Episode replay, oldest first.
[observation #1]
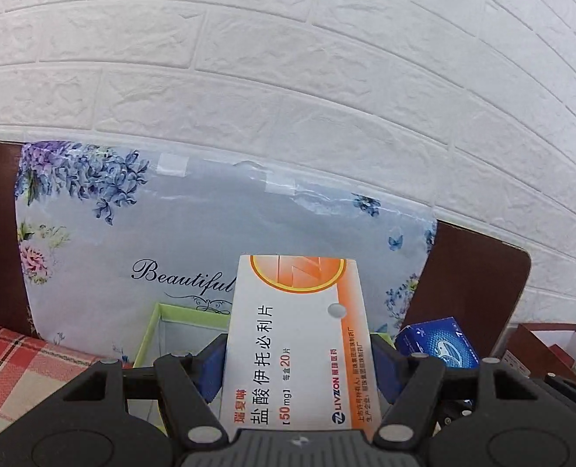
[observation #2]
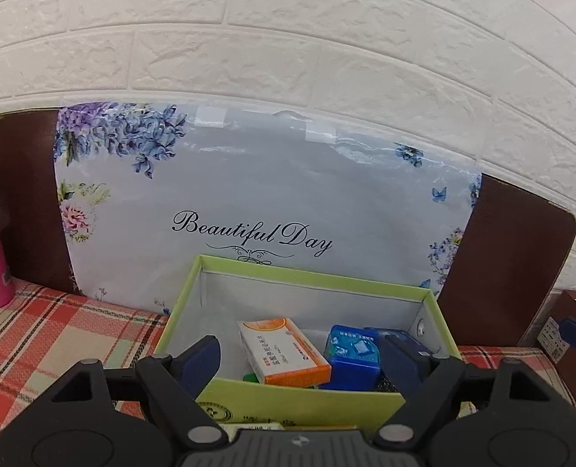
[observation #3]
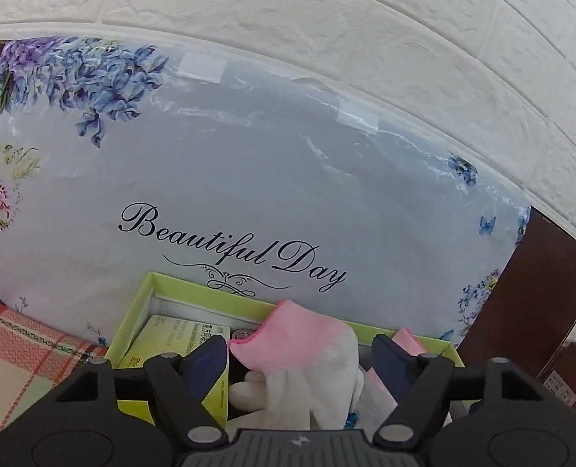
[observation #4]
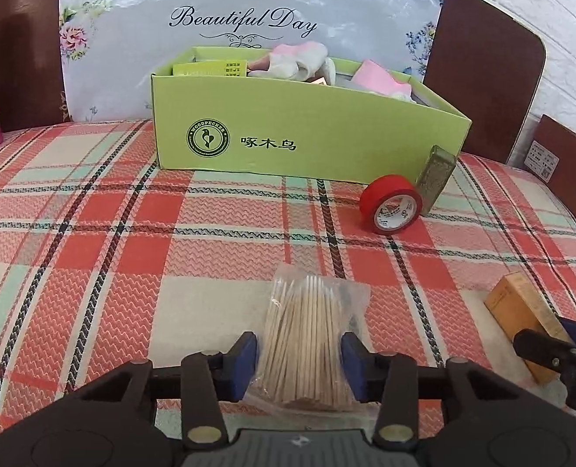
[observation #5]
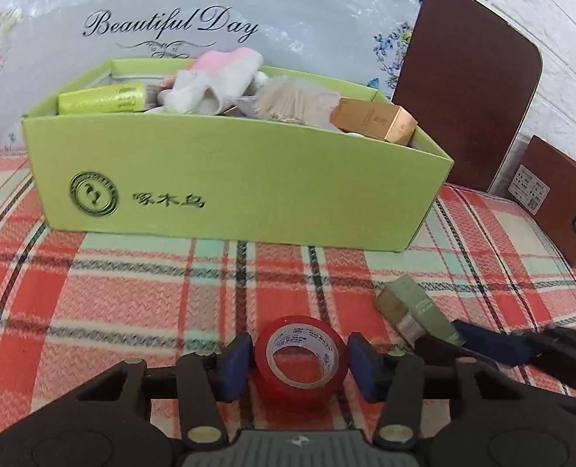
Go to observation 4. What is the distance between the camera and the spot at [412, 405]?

about 2.6 inches

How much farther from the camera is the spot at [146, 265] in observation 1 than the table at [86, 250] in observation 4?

4.8 inches

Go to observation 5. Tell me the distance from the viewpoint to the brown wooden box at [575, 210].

about 11.9 inches

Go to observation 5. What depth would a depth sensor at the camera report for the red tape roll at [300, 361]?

about 6.1 inches

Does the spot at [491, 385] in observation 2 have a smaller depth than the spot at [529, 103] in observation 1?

yes

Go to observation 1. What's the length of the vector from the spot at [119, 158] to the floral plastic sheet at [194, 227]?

about 4.1 inches

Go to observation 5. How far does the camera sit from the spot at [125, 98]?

about 7.0 inches

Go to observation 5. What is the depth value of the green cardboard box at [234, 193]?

about 7.5 inches

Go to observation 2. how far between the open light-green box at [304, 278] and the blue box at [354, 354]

about 4.0 inches

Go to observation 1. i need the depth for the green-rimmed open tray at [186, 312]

about 13.2 inches

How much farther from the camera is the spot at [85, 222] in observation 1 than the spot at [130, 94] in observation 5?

4.4 inches

